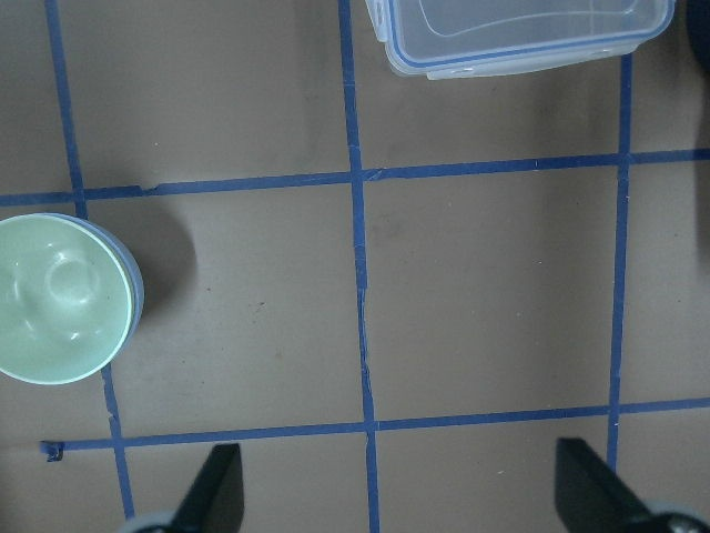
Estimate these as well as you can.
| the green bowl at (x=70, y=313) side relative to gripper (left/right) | Left. |
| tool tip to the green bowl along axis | 29.9 cm. |
